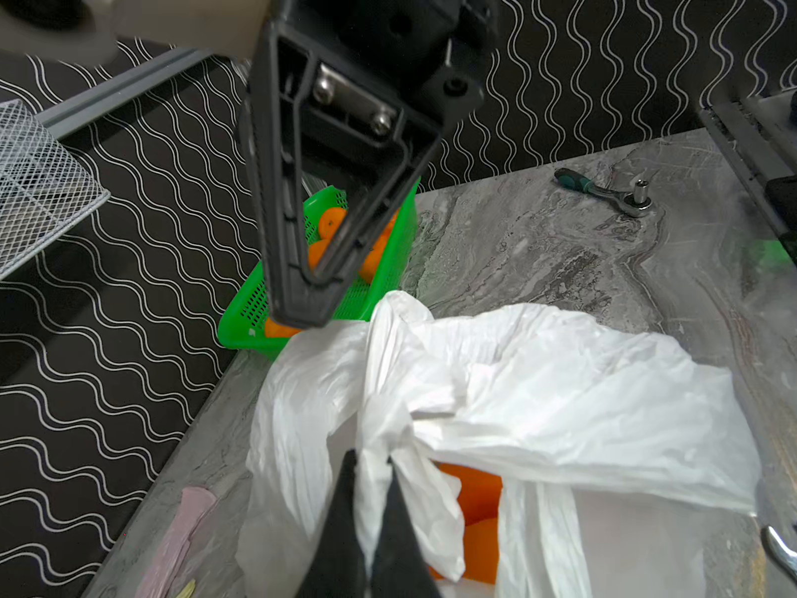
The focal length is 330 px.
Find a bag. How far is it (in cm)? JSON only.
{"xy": [575, 407], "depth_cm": 10.1}
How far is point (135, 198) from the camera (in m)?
0.52
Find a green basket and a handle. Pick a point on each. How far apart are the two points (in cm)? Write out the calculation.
Green basket: at (246, 314), depth ≈ 53.3 cm
Handle: at (572, 179), depth ≈ 52.1 cm
Gap across the image ≈ 54.9 cm
Depth gap = 53.3 − 52.1 = 1.2 cm
Total distance = √(gap across the image² + depth gap²) = √(54.9² + 1.2²) = 54.9 cm
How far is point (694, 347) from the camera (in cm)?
30.8
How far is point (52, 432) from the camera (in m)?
0.42
